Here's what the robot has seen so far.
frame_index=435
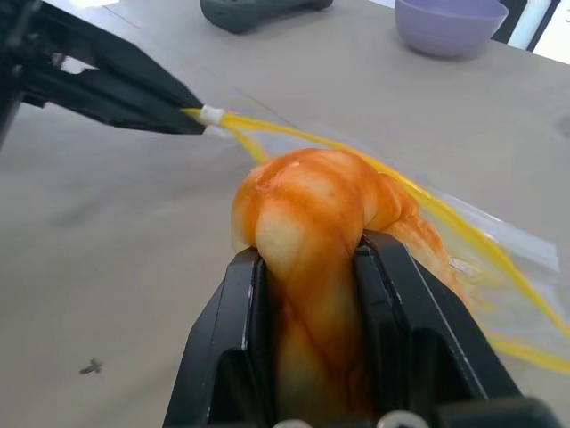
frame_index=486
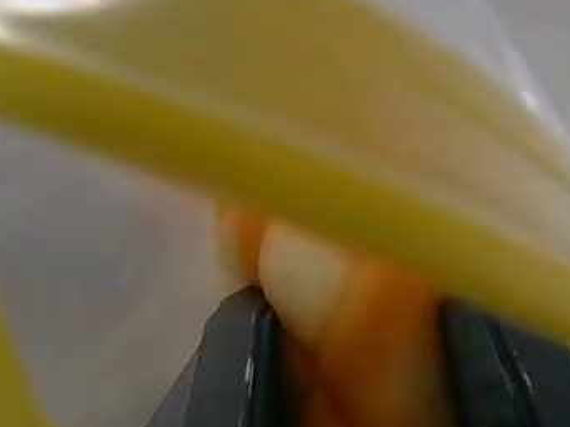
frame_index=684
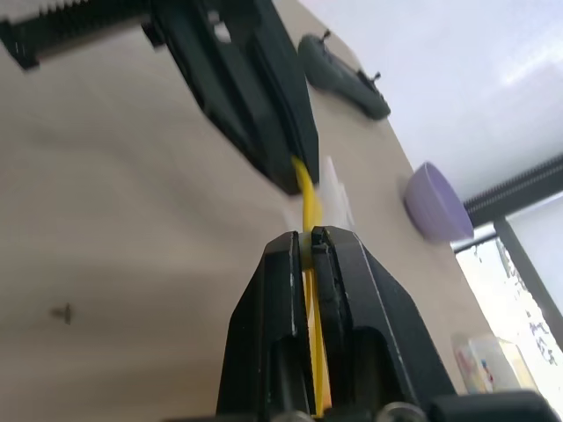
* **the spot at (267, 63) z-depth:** 4.3in
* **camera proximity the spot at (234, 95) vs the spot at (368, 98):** the spot at (234, 95)
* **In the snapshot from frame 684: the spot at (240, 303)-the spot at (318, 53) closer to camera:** the spot at (240, 303)
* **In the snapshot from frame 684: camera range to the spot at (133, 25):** 4.7in
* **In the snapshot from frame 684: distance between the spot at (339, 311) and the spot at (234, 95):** 3.0in
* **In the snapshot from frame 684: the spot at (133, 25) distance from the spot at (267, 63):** 2.0in
